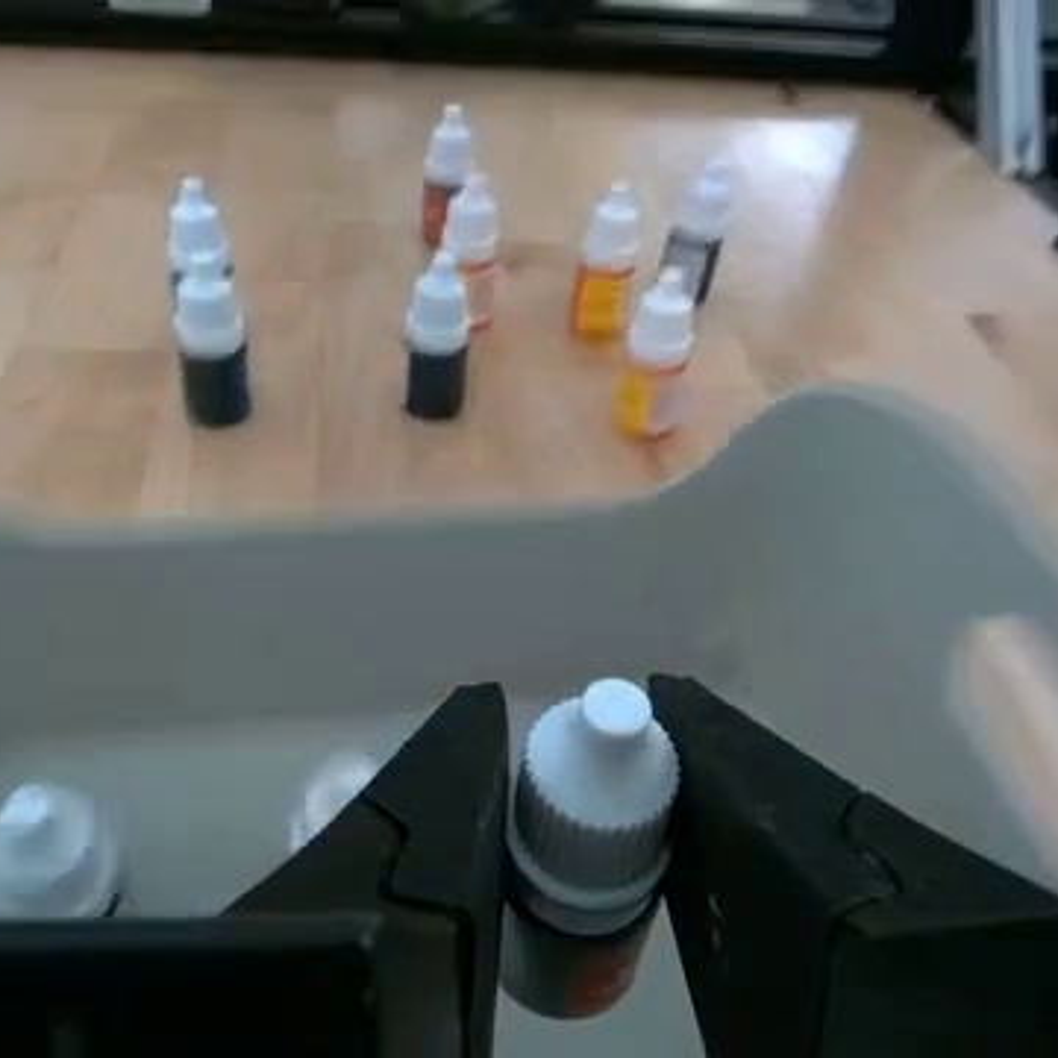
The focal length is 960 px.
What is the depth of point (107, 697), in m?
0.18
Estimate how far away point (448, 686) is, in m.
0.20
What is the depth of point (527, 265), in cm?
34.2
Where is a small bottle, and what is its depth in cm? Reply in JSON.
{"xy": [609, 248], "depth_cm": 29.2}
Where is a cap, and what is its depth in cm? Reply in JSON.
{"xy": [598, 783], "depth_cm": 8.1}
